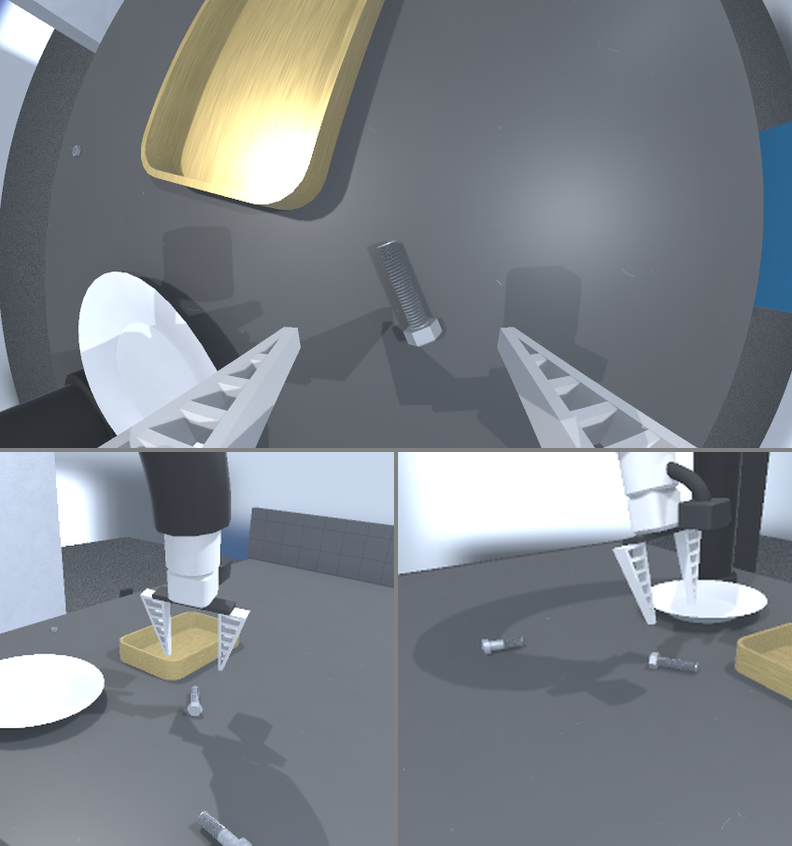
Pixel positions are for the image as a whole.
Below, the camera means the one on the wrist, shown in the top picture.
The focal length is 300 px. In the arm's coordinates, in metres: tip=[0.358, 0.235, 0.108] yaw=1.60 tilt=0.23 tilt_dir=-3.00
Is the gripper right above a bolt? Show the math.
Bolt: at (409, 300)
Going straight down, the gripper lands at: (402, 300)
Gap right in the picture ≈ 0.003 m
Gap up in the picture ≈ 0.003 m
Picture right, in the arm's axes = (cos(yaw), sin(yaw)) = (cos(1.60), sin(1.60)) = (-0.029, 1.000)
Picture up, in the arm's axes = (-sin(yaw), cos(yaw)) = (-1.000, -0.029)
Move = gap right × picture right + gap up × picture up = 0.003 × (-0.029, 1.000) + 0.003 × (-1.000, -0.029) = (-0.003, 0.003) m
Target = tip + move = (0.358, 0.235) + (-0.003, 0.003) = (0.355, 0.238) m
Length of the move = √((-0.003)² + 0.003²) = 0.004 m
Lined up (within 0.02 m)? 0.004 < 0.02, so yes
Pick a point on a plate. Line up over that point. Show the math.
Plate: at (136, 350)
Going straight down, the gripper lands at: (402, 300)
Gap right in the picture ≈ -0.194 m
Gap up in the picture ≈ -0.054 m
Picture right, in the arm's axes = (cos(yaw), sin(yaw)) = (cos(1.60), sin(1.60)) = (-0.029, 1.000)
Picture up, in the arm's axes = (-sin(yaw), cos(yaw)) = (-1.000, -0.029)
Move = gap right × picture right + gap up × picture up = -0.194 × (-0.029, 1.000) + (-0.054) × (-1.000, -0.029) = (0.060, -0.192) m
Target = tip + move = (0.358, 0.235) + (0.060, -0.192) = (0.418, 0.043) m
Length of the move = √(0.060² + (-0.192)²) = 0.201 m
Lined up before the move (within 0.02 m)? 0.201 ≥ 0.02, so no
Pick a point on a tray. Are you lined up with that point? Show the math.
Tray: at (259, 98)
Going straight down, the gripper lands at: (402, 300)
Gap right in the picture ≈ -0.085 m
Gap up in the picture ≈ 0.114 m
Picture right, in the arm's axes = (cos(yaw), sin(yaw)) = (cos(1.60), sin(1.60)) = (-0.029, 1.000)
Picture up, in the arm's axes = (-sin(yaw), cos(yaw)) = (-1.000, -0.029)
Move = gap right × picture right + gap up × picture up = -0.085 × (-0.029, 1.000) + 0.114 × (-1.000, -0.029) = (-0.112, -0.088) m
Target = tip + move = (0.358, 0.235) + (-0.112, -0.088) = (0.246, 0.147) m
Length of the move = √((-0.112)² + (-0.088)²) = 0.142 m
Lined up (within 0.02 m)? 0.142 ≥ 0.02, so no
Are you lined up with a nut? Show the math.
Nut: at (77, 150)
Going straight down, the gripper lands at: (402, 300)
Gap right in the picture ≈ -0.296 m
Gap up in the picture ≈ 0.106 m
Picture right, in the arm's axes = (cos(yaw), sin(yaw)) = (cos(1.60), sin(1.60)) = (-0.029, 1.000)
Picture up, in the arm's axes = (-sin(yaw), cos(yaw)) = (-1.000, -0.029)
Move = gap right × picture right + gap up × picture up = -0.296 × (-0.029, 1.000) + 0.106 × (-1.000, -0.029) = (-0.097, -0.299) m
Target = tip + move = (0.358, 0.235) + (-0.097, -0.299) = (0.261, -0.064) m
Length of the move = √((-0.097)² + (-0.299)²) = 0.314 m
Lined up (within 0.02 m)? 0.314 ≥ 0.02, so no
